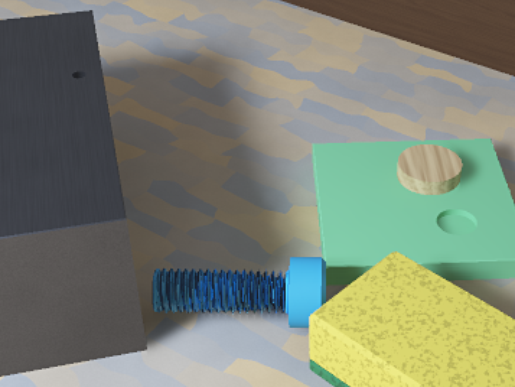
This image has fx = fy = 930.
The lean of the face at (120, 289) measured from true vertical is 0 deg.
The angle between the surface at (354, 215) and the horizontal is 0 deg.
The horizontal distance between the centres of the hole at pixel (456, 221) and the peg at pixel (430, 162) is 0.04 m.
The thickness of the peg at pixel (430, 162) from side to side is 0.03 m.
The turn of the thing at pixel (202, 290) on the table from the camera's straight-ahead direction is 85 deg.
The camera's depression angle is 38 deg.
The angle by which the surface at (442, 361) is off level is 0 deg.
